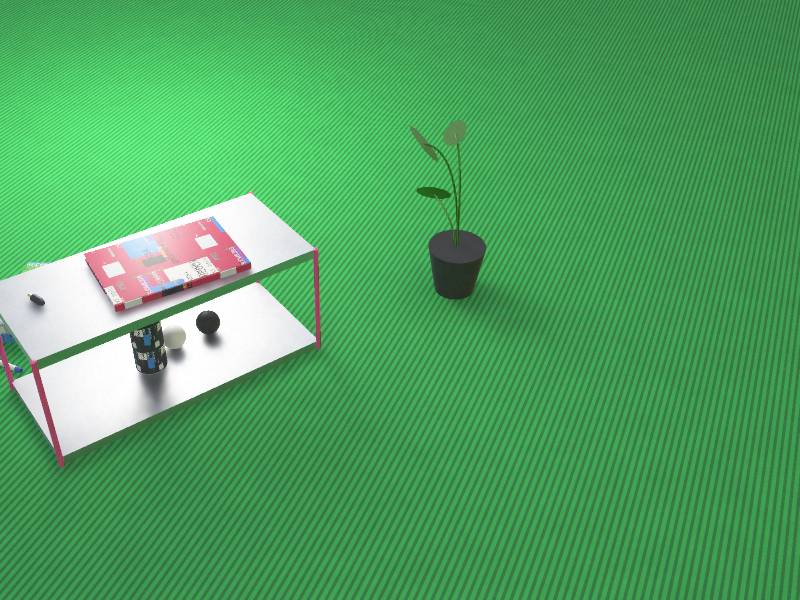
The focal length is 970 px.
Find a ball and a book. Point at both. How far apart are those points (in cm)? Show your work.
Ball: at (174, 336), depth ~ 166.1 cm
Book: at (165, 263), depth ~ 153.1 cm
Gap across the image ~ 12.1 cm
Depth gap = 166.1 - 153.1 = 13.0 cm
Straight-line distance = sqrt(gap across the image**2 + depth gap**2) = sqrt(12.1**2 + 13.0**2) = 17.8 cm
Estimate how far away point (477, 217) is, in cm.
207.0
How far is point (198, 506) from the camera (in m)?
1.44
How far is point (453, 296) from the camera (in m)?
1.84
